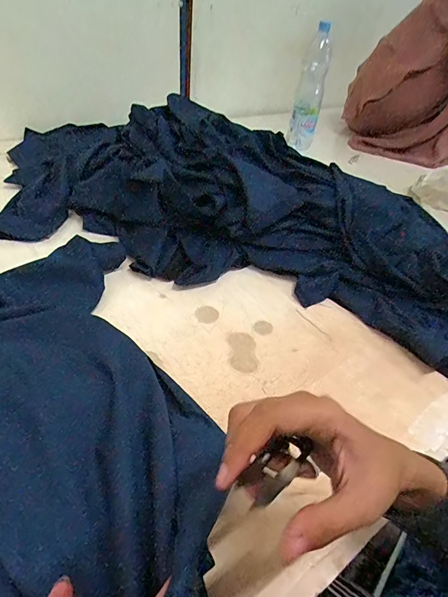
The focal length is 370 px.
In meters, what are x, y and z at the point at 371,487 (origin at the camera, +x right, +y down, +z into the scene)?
(0.085, 0.109, 0.215)

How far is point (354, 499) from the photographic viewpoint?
207mm

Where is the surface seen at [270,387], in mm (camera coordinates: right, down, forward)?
(59, 114, 476)

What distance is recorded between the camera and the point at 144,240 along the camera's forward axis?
65.1 centimetres

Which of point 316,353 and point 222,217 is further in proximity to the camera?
point 222,217

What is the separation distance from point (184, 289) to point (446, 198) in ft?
2.22

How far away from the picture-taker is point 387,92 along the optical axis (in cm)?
122.7

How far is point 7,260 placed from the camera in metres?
0.62

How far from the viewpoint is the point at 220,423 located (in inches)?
16.58

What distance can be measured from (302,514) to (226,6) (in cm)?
134.2

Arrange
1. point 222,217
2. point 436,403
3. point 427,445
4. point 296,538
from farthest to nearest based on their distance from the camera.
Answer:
point 222,217 > point 436,403 > point 427,445 > point 296,538

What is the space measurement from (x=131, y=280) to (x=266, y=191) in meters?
0.29

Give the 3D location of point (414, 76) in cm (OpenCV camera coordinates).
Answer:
(53.6, -62.5, 105.1)

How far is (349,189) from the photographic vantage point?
2.208 ft

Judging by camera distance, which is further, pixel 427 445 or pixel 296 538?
pixel 427 445

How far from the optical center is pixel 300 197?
0.66 metres

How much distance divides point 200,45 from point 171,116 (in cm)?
62.2

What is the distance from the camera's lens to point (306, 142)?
1.18 metres

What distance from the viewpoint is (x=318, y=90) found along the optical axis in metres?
1.09

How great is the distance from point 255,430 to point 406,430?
1.087 feet

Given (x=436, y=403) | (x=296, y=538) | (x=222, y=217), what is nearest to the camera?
(x=296, y=538)

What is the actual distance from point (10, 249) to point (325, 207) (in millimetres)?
555
